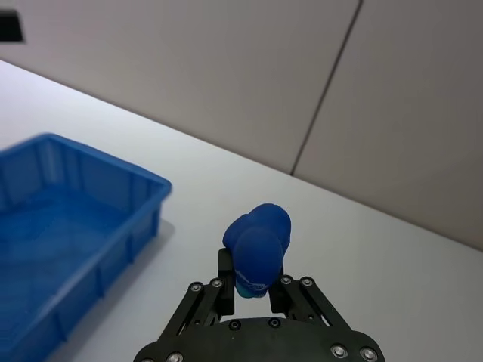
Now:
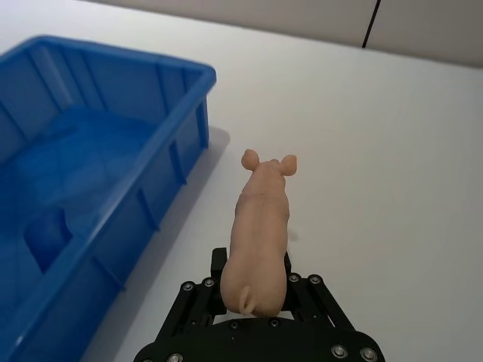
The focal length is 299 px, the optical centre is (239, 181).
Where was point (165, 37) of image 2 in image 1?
[143, 137]
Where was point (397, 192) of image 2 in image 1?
hidden
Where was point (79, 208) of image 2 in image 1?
[42, 271]
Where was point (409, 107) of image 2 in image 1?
[312, 227]
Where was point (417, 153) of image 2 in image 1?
[309, 264]
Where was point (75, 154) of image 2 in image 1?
[48, 224]
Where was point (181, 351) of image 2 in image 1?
on the gripper
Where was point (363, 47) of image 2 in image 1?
[291, 175]
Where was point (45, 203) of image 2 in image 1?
[14, 262]
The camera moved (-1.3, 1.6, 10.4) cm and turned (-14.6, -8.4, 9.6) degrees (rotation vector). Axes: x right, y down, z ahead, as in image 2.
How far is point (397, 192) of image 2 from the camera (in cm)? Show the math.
Same point in image 1: hidden, so can't triangulate
Estimated depth ≈ 26.0 cm
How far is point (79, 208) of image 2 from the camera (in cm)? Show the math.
Same point in image 1: (42, 271)
Lens distortion: small
With the camera's turn undone = (42, 271) rotated by (14.6, 8.4, -9.6) degrees = (117, 213)
Shift in x = 117 − 79 = 38 px
Pixels from centre = 117 − 239 = -122 px
Depth = (focal length × move right − pixels from centre × move ahead) / shift = (299 × (-1.3) − (-122) × 10.4) / 38 = (-388.7 − (-1268.8)) / 38 = 880.1 / 38 = 23.2 cm
